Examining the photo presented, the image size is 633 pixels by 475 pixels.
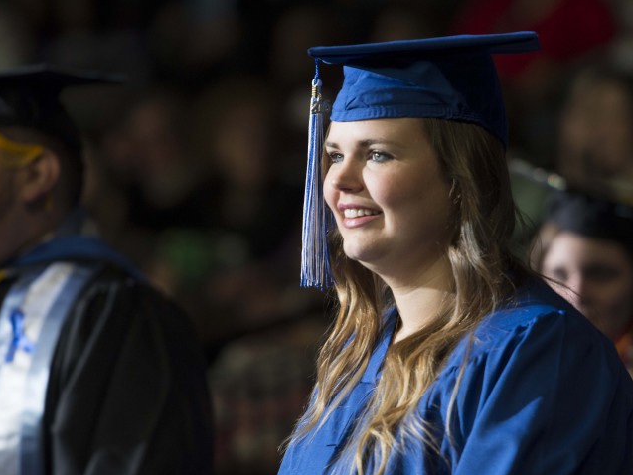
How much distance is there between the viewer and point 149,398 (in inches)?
230

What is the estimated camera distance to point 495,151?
4180 millimetres

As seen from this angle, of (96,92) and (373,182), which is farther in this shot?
(96,92)

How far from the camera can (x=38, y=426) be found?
19.2 feet

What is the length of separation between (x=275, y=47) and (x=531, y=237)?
836 centimetres

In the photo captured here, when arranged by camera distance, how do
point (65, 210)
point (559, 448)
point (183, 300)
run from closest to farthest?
point (559, 448) → point (65, 210) → point (183, 300)

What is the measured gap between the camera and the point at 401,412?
3.96 meters

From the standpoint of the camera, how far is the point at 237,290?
11.6 m

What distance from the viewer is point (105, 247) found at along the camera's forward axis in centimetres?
651

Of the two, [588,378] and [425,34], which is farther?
[425,34]

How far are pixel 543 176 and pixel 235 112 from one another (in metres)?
5.57

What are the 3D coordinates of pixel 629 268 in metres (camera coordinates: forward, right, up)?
(6.91, 0.83, -0.08)

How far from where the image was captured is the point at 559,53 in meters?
11.5

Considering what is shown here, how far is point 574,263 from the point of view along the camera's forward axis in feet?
22.4

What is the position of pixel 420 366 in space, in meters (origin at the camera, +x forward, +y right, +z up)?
(4.01, 0.16, -0.20)

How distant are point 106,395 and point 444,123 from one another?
1891 mm

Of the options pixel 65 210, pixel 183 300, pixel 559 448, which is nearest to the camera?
pixel 559 448

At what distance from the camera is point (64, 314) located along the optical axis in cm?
611

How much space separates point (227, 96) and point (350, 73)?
8.45 m

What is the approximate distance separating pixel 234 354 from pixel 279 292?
2.79ft

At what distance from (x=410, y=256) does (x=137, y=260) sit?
26.1 feet

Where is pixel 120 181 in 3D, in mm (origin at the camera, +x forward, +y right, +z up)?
(12635, -950, 272)

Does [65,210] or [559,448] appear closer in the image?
[559,448]
